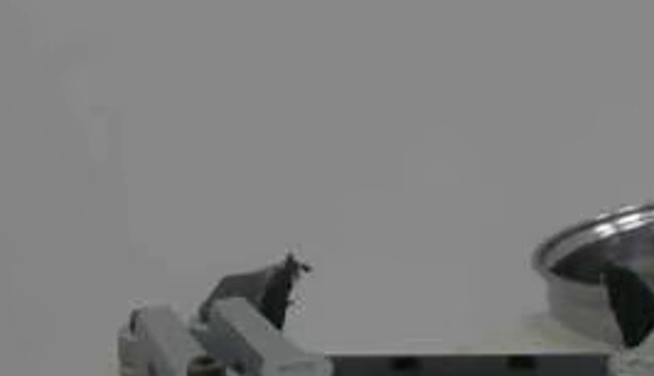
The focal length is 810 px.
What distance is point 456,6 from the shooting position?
0.656 m

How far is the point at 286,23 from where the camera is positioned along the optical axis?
650mm

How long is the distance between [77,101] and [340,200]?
0.220 meters

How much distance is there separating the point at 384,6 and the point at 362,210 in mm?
167

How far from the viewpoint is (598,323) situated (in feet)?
0.966

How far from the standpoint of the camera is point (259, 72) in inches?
25.70

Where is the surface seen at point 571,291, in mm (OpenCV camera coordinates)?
(93, 39, 304)

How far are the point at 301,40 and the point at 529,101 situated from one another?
0.197m

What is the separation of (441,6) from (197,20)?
0.197m

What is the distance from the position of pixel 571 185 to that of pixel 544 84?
88 mm

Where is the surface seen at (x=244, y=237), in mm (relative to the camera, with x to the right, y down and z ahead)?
(-64, 37, 665)

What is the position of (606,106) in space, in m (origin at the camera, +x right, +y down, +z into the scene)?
(0.238, -0.069, 0.670)

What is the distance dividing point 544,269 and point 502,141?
343 millimetres

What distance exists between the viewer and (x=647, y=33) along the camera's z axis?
0.666 meters

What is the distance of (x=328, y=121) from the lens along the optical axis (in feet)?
2.163

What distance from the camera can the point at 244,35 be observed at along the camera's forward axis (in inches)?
25.55

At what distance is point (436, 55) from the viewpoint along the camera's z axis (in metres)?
0.659

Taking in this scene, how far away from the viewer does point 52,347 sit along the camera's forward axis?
0.666m
